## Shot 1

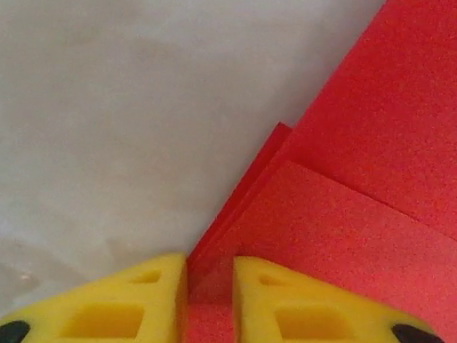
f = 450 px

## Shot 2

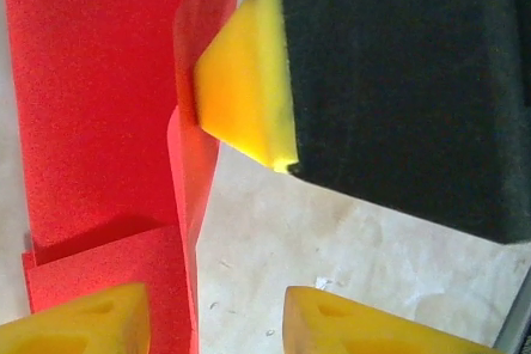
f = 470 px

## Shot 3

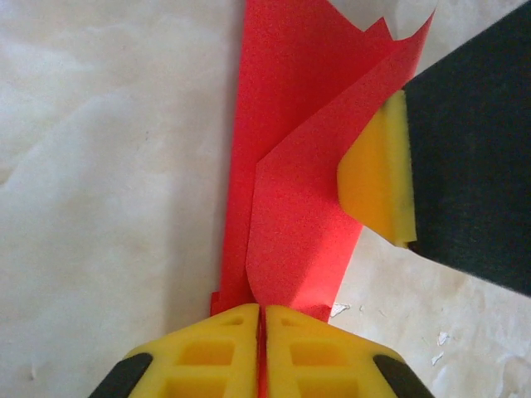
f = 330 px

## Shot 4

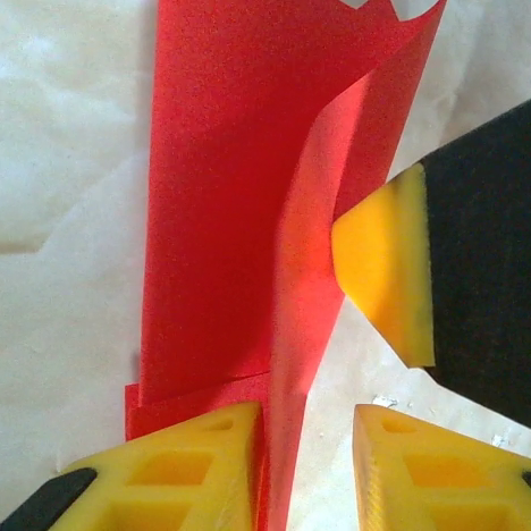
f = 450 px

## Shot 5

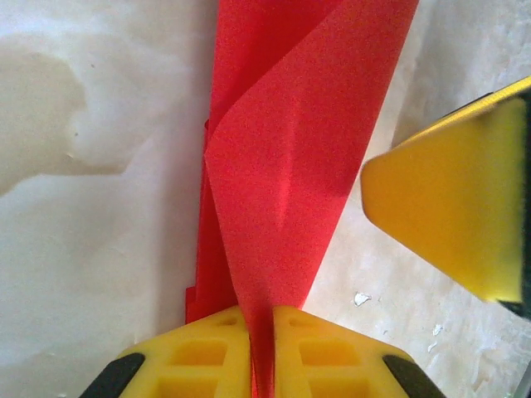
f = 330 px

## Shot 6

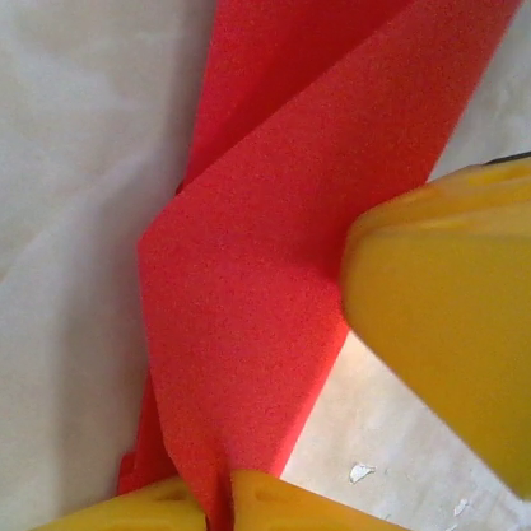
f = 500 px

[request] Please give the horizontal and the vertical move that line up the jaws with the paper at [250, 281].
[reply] Right by 0 cm, then up by 4 cm
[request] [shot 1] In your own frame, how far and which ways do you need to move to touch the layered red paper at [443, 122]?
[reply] Right by 4 cm, then up by 3 cm, then forward by 0 cm
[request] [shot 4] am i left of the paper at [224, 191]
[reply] Nope
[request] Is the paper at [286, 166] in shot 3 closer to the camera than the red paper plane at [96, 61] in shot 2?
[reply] Yep
